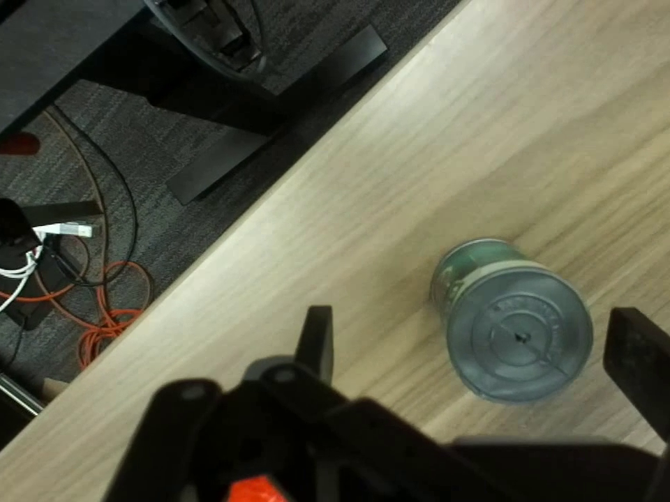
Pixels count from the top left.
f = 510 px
**Need the closer of the point at column 663, row 271 and the point at column 313, row 86 to the camera.**
the point at column 663, row 271

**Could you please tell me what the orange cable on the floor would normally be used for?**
A cable like that is normally used to carry power or data between devices.

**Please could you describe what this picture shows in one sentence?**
A round container with a grey lid stands on a light wood-grain table between dark gripper fingers, with cables on a dark carpeted floor beyond the table's edge.

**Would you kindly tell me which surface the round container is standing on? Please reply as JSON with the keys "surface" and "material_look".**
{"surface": "table", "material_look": "light wood grain"}

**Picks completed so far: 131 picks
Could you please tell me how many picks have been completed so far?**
131 picks so far.

**Say which is nearer to the lens: the wooden table at column 624, row 139 or the green-labelled can at column 519, row 335.**
the green-labelled can

**The point at column 543, row 183 and the point at column 654, row 450: distance?**
13.4 centimeters

**Tell me the distance between the green-labelled can at column 519, row 335 and the wooden table at column 624, row 139.**
10.6 centimeters

